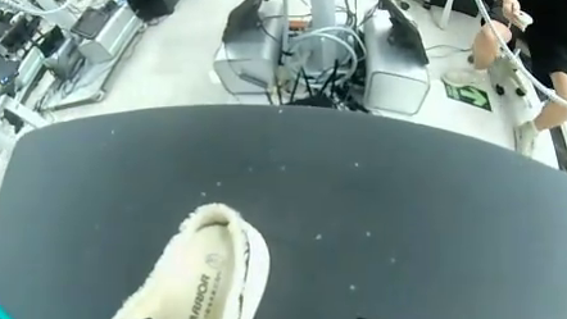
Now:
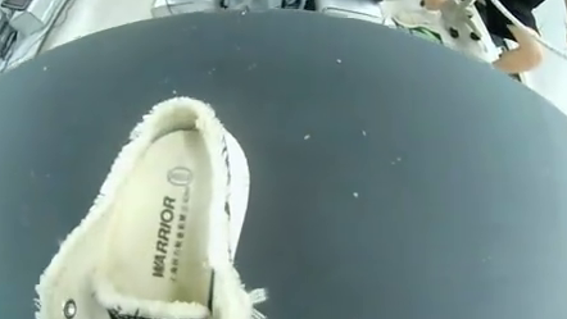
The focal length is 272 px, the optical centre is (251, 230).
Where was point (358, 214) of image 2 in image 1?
[354, 301]
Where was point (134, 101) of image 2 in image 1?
[185, 179]
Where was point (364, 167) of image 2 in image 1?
[366, 262]
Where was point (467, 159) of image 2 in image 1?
[468, 252]
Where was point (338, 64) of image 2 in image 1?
[357, 165]
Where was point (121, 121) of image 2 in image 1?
[176, 198]
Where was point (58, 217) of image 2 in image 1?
[117, 264]
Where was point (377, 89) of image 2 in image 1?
[390, 189]
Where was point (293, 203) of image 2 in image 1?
[302, 287]
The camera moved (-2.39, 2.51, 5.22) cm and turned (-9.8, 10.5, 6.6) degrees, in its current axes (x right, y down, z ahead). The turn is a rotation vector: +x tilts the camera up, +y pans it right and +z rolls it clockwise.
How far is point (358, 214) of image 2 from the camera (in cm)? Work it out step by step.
Same point in image 1: (354, 301)
Lens distortion: too large to triangulate
Depth: about 17.9 cm
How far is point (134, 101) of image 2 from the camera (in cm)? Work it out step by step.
Same point in image 1: (185, 179)
Lens distortion: too large to triangulate
Depth: about 19.0 cm
